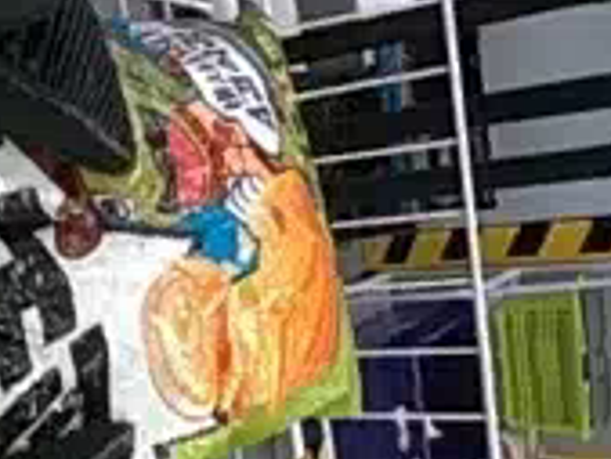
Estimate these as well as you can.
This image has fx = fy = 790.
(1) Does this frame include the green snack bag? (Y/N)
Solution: Y
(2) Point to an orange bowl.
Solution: not in frame
